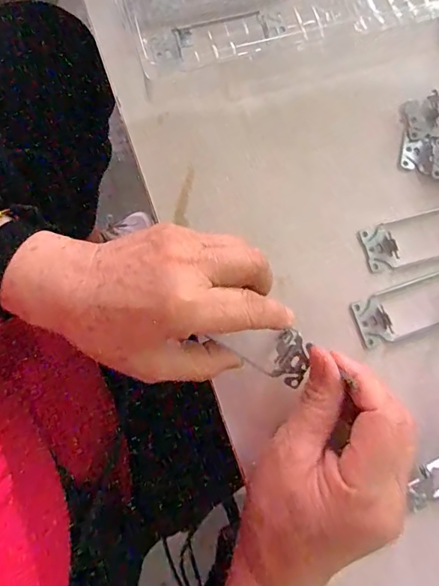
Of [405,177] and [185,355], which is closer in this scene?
[185,355]

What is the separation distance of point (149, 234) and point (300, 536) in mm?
182

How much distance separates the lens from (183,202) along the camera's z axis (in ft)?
1.095

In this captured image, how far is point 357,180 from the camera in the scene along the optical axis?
35.0cm

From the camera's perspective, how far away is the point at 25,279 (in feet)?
0.864

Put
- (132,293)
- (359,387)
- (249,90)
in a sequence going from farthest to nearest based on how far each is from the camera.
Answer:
(249,90)
(359,387)
(132,293)

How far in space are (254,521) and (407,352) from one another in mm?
158

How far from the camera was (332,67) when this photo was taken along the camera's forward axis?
33.7 centimetres

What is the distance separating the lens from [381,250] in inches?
13.72

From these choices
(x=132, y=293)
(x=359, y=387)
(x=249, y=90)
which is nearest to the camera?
(x=132, y=293)

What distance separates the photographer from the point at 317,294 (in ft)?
1.136

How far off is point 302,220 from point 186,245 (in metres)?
0.120

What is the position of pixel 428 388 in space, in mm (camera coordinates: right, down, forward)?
(149, 59, 354)

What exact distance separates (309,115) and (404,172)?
0.290ft

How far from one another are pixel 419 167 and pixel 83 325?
28.3 centimetres

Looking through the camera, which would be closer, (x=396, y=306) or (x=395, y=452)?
(x=395, y=452)

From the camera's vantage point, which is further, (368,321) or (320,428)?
(368,321)

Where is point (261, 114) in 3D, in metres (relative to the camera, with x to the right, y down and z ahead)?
(0.036, -0.148, 0.335)

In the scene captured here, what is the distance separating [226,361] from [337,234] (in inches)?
5.17

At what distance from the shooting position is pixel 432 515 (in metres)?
0.360

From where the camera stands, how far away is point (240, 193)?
340mm

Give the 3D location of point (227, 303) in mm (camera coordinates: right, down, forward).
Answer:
(4, 1, 262)

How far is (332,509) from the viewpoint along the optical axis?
10.79 inches
